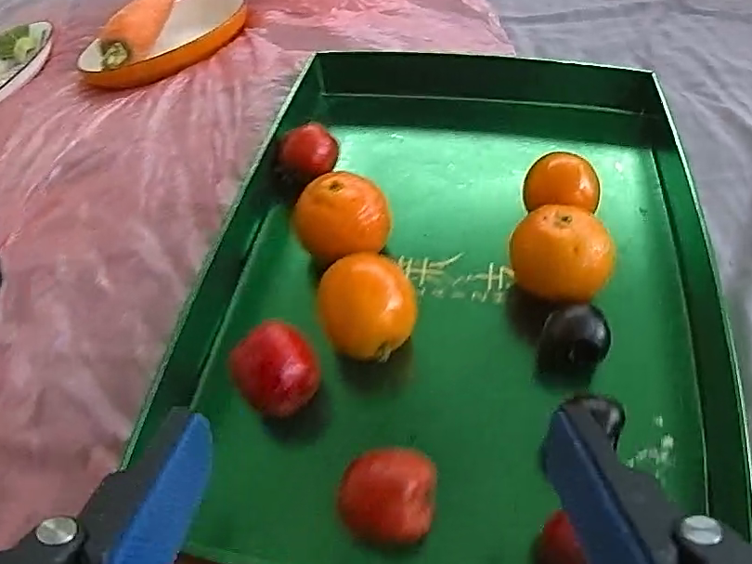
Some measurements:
Determine whether the carrot must move left or right to become horizontally centred in the image. right
How does the orange-rimmed plate at (191, 19) compare with the green tray at (449, 133) in distance from the camera? Answer closer or farther. farther
If the gripper picked up the orange at (367, 296), would it bring it closer to the camera or farther from the camera to place it at the carrot? farther
In this image, would the green tray at (449, 133) be right or left of the orange-rimmed plate at (191, 19)? right
in this photo, which way does the orange at (367, 296) have to slide to end up at the orange-rimmed plate at (191, 19): right or left? left
The orange-rimmed plate at (191, 19) remains still. In the picture, must the orange at (367, 296) travel down or up to get to it? up
Assess: is the orange at (367, 296) narrow enough for a finger spread of 0.08m? True or false? true
Which way, up or down in the image, would the orange at (367, 296) have to slide to end up at the carrot? up
